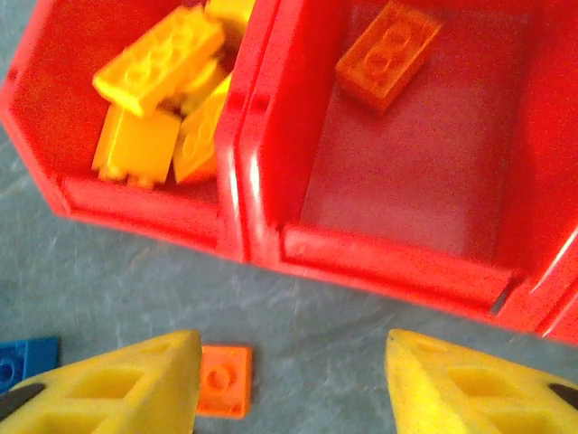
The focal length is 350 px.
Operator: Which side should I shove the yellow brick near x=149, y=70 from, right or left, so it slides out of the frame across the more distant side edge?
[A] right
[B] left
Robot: B
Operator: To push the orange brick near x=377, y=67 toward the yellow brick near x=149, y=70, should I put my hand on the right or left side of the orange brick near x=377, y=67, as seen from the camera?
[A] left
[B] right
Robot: B
